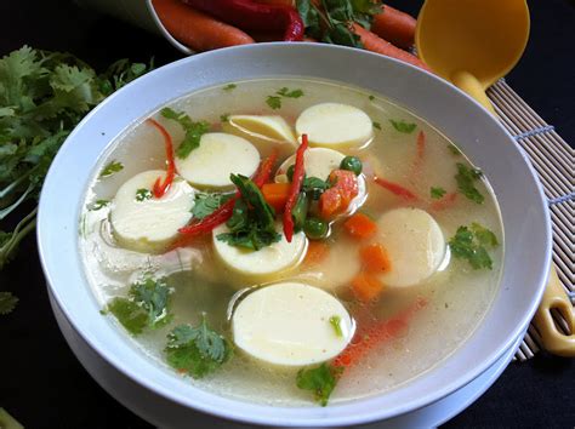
The range from the camera to the fresh green herb at column 250, row 218 is 35.4 cm.
Judging by eye, the red chili pepper at column 295, row 189 is 35.6 cm from the camera.
The camera sees the round tofu piece at column 291, row 325 at a depth of 32.6 cm.
Pixel column 7, row 238 lies at roughly 36.9 cm from the camera.
